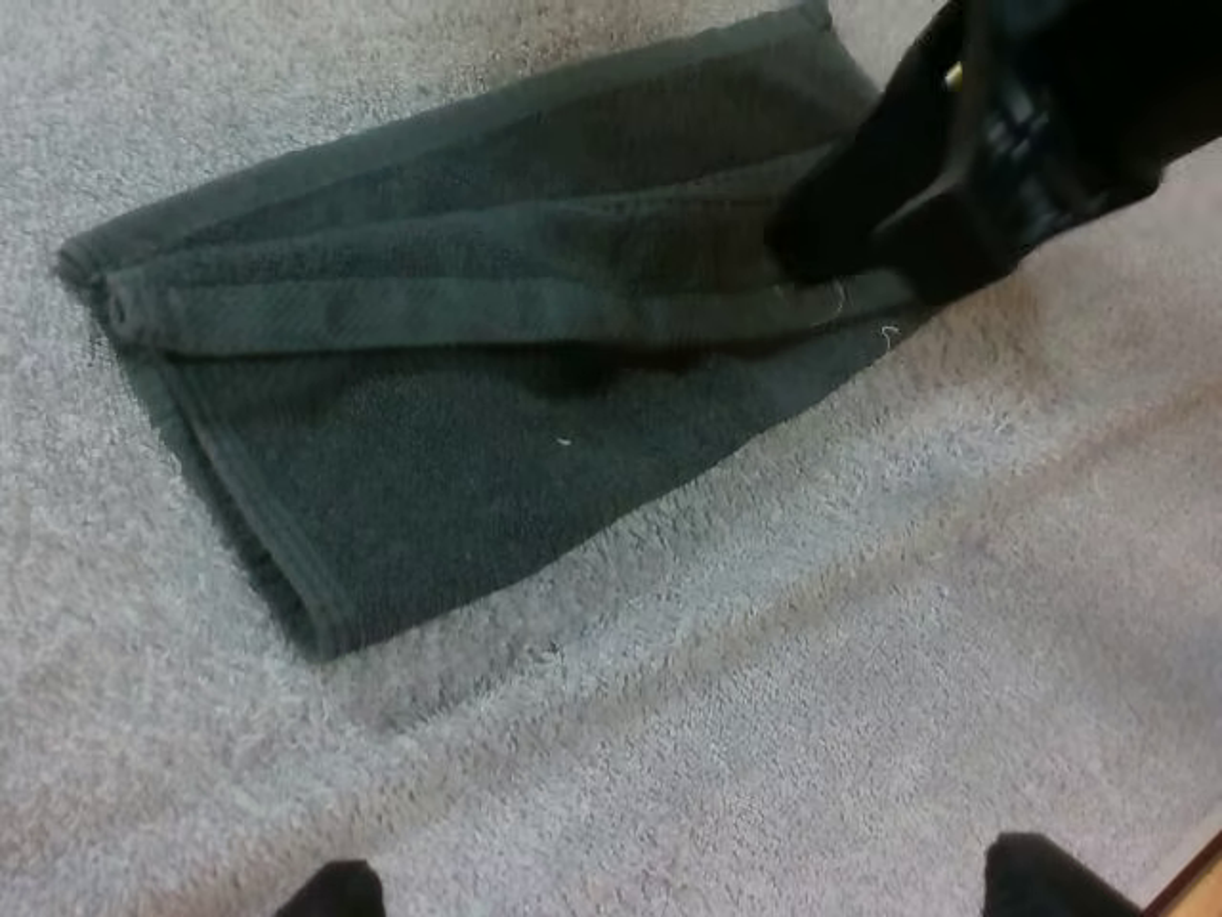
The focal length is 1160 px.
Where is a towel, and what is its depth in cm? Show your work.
Pixel: (426, 344)
Edge pixels: (439, 110), (605, 525)
Size in the image = √((605 − 439)² + (525 − 110)²) = 447 px
Actual size ≈ 12.7 cm
Depth = focal length × actual size / size in the image = 1160 × 12.7 / 447 = 33.0 cm
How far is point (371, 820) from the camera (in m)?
0.267
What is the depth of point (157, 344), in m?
0.276
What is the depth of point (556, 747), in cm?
29.1
